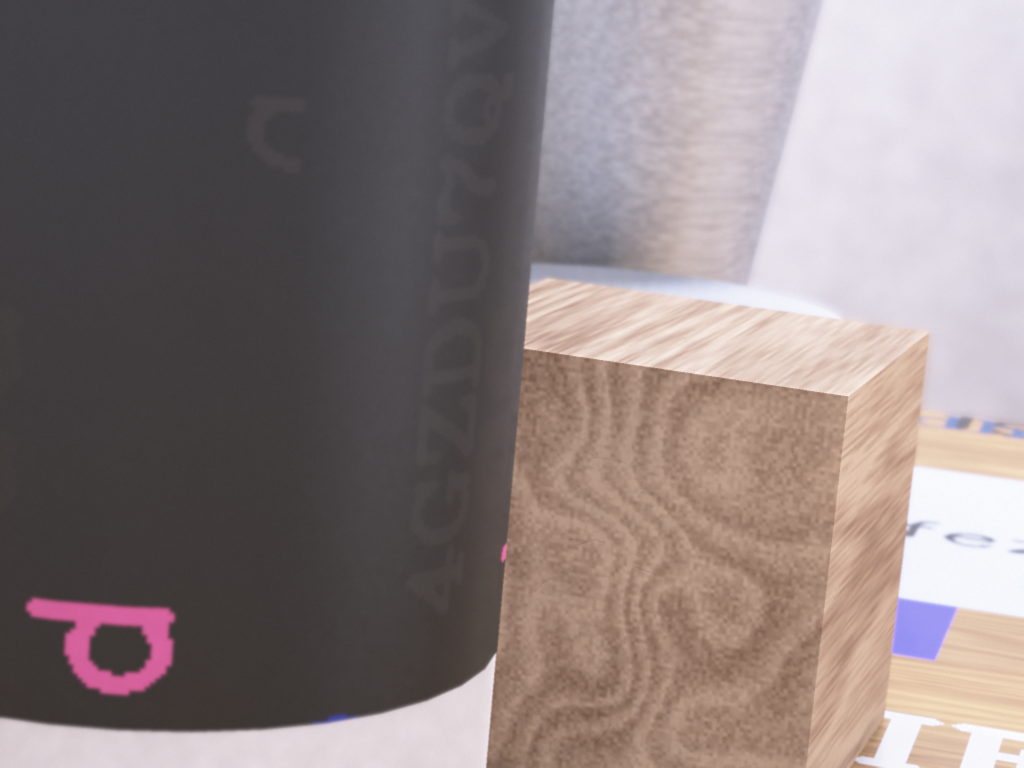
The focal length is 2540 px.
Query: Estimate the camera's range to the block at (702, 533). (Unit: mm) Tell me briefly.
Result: Looks like 283 millimetres.
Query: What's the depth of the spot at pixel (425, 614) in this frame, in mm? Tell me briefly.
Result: It's 196 millimetres away.
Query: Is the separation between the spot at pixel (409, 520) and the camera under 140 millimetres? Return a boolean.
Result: false
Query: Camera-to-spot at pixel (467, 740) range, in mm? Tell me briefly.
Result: Approximately 206 millimetres.
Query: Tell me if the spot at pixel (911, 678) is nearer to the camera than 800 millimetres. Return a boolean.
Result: true
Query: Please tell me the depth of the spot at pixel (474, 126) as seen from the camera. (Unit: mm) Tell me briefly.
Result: Around 190 millimetres.
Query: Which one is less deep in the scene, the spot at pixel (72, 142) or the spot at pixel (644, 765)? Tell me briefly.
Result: The spot at pixel (72, 142) is the nearer one.
